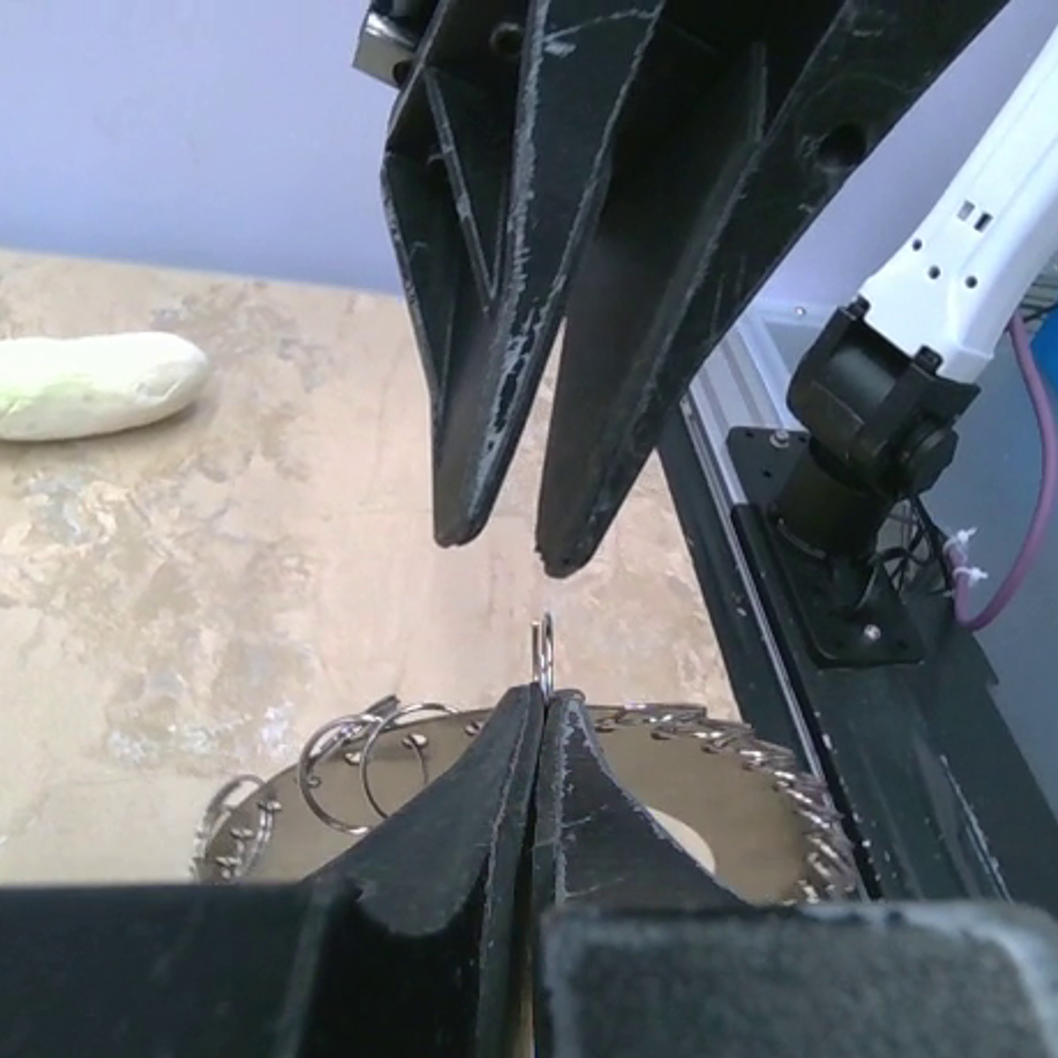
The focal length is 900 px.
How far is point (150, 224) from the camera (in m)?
0.643
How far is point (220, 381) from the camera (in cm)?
54.7
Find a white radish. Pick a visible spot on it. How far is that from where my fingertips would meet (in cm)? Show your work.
Where the fingertips would meet: at (545, 709), depth ≈ 14.8 cm
White radish: at (19, 390), depth ≈ 44.1 cm
Forward = object depth - fingertip depth = 44.1 - 14.8 = 29.3 cm
Right of the fingertips ≈ -27.8 cm
Down from the fingertips ≈ -10.9 cm
Distance = √(forward² + right² + down²) = √(29.3² + (-27.8)² + (-10.9)²) = 41.8 cm
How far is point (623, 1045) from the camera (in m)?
0.030
